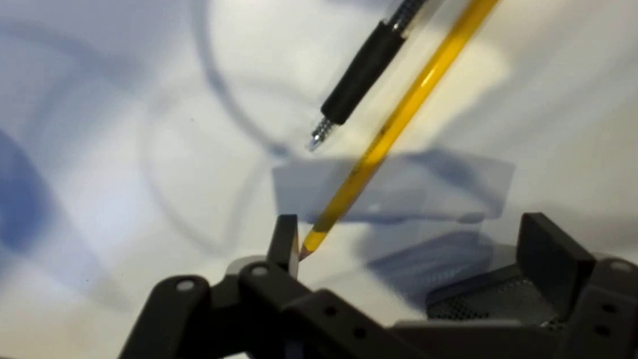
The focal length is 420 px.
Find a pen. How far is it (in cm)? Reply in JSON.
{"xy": [381, 46], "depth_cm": 14.5}
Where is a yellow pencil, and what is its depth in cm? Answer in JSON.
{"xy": [381, 143], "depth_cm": 16.8}
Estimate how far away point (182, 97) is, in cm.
16.3
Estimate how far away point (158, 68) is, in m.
0.158
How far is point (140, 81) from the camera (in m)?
0.160
